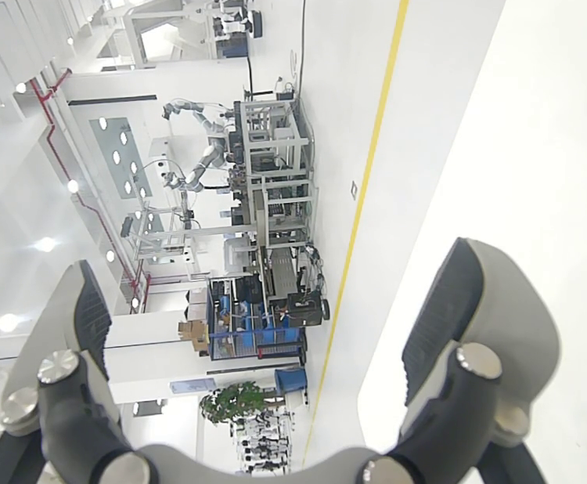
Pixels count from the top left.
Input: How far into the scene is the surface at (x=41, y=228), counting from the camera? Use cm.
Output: 516.8
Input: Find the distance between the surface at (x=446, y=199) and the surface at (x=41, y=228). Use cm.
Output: 636.1
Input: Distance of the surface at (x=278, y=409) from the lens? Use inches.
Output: 243.0
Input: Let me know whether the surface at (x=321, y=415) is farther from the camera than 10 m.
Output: Nope.
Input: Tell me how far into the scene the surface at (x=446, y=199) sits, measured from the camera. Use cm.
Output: 41.1
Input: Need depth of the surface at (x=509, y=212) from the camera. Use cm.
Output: 32.0
